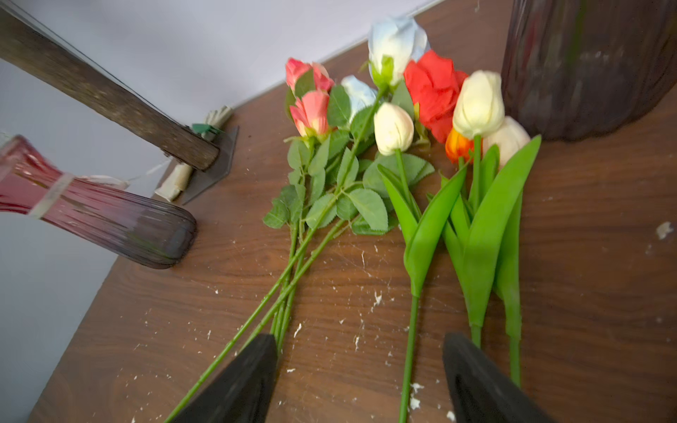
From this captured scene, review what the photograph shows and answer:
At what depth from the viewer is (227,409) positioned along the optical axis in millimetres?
62

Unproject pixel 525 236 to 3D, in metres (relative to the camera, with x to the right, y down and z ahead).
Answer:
(0.133, 0.016, 0.178)

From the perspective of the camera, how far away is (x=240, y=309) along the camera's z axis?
293mm

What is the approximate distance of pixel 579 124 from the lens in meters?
0.170

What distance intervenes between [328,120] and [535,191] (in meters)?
0.230

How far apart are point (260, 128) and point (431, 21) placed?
36.2 centimetres

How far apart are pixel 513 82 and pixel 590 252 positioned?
0.408ft

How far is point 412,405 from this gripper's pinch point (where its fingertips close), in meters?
0.112

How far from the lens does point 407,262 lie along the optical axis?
195mm

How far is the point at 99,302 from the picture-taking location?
20.63 inches

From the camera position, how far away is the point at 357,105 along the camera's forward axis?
0.906 ft

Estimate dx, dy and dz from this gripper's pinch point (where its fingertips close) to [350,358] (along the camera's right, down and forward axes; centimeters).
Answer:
(-0.3, 6.4, 10.7)

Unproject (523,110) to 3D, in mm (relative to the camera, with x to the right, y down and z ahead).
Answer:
(137, -75, 186)

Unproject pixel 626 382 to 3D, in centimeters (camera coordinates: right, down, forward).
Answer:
(14.7, 8.4, 12.5)

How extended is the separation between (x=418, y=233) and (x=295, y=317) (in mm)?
152

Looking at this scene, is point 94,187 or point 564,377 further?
point 94,187

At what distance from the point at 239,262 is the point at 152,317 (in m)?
0.197

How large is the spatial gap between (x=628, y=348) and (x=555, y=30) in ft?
0.573

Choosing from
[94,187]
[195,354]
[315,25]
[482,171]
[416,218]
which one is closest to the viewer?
[482,171]

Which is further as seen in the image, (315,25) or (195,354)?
(315,25)

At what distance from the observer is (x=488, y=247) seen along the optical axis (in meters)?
0.154

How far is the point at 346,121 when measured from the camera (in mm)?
287

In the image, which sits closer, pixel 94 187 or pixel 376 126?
pixel 376 126

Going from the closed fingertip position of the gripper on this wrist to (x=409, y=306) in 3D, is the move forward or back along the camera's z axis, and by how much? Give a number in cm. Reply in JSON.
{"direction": "forward", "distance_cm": 10.3}

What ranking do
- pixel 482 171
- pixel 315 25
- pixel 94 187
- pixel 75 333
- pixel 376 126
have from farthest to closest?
pixel 75 333 → pixel 315 25 → pixel 94 187 → pixel 376 126 → pixel 482 171

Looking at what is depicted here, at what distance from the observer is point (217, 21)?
0.474 metres

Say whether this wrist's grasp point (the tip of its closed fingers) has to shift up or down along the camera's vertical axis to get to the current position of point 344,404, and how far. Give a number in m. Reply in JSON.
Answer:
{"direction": "down", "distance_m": 0.091}
